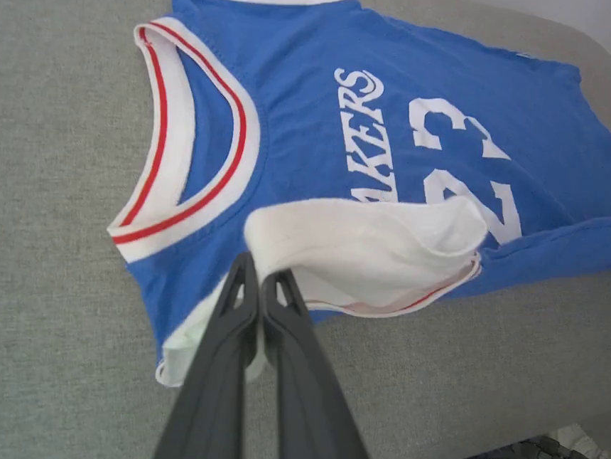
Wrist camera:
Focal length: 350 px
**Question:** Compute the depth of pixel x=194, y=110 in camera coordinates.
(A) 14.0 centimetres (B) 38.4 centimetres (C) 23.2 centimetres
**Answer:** (C) 23.2 centimetres

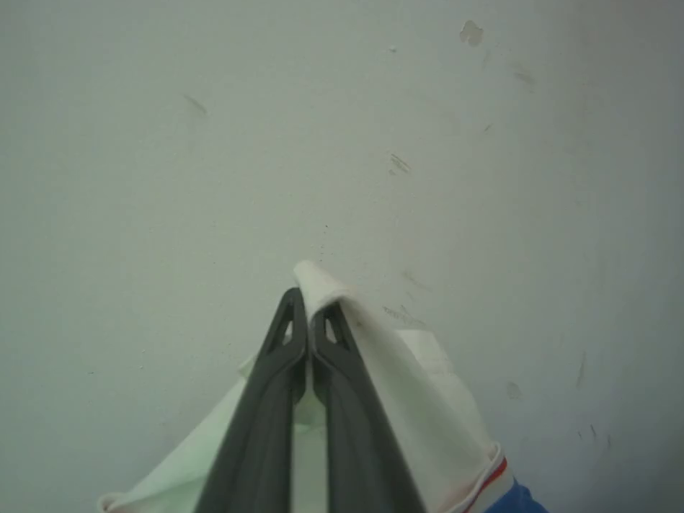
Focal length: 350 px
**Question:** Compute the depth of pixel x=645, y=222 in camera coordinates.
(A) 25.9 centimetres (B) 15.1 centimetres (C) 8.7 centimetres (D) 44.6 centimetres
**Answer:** (A) 25.9 centimetres

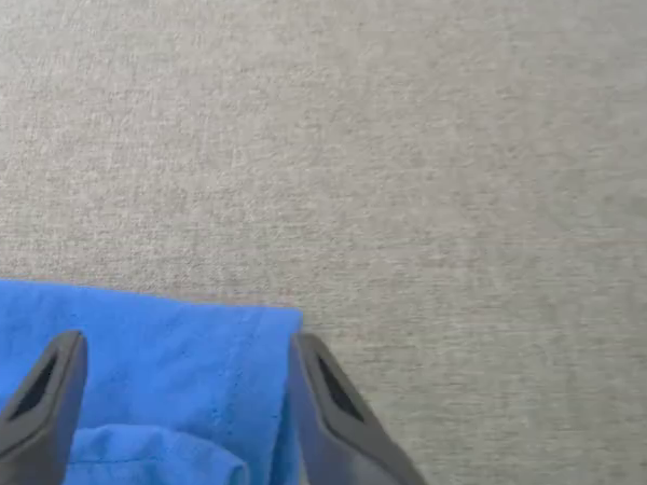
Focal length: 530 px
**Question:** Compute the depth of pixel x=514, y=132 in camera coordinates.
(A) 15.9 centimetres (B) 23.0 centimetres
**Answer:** (B) 23.0 centimetres

